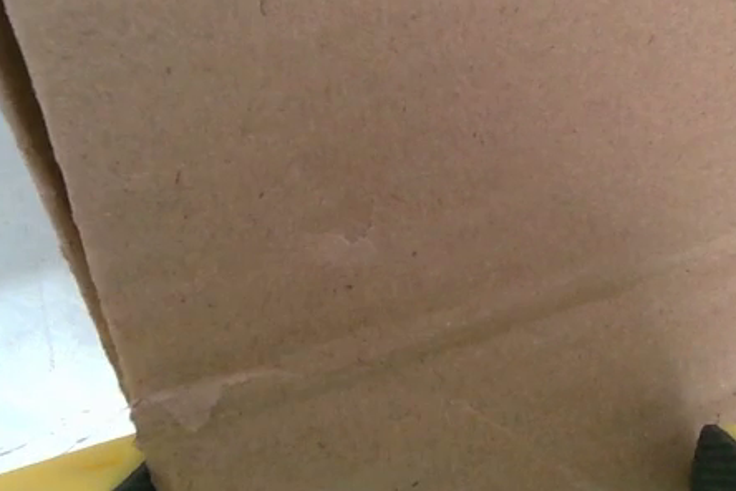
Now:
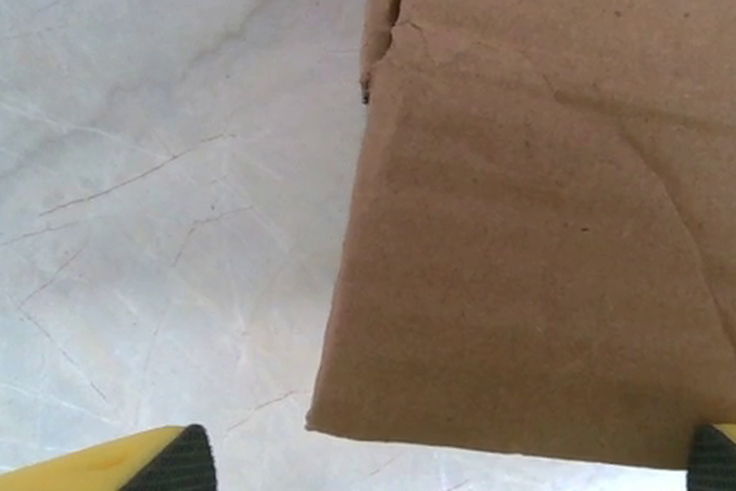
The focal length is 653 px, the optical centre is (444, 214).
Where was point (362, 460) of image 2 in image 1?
out of view
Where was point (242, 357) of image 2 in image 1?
out of view
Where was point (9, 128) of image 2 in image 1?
out of view
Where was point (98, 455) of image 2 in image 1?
on the gripper
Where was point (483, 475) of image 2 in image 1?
out of view
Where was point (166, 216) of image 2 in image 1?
out of view
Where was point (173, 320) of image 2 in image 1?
out of view
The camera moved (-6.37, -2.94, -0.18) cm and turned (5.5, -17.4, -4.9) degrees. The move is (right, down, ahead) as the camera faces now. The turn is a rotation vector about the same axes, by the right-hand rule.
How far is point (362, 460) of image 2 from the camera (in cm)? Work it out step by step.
Match in image 1: out of view, so can't triangulate
Estimated depth ~ 14.2 cm
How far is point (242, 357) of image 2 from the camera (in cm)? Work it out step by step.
Match in image 1: out of view, so can't triangulate
Estimated depth ~ 14.0 cm
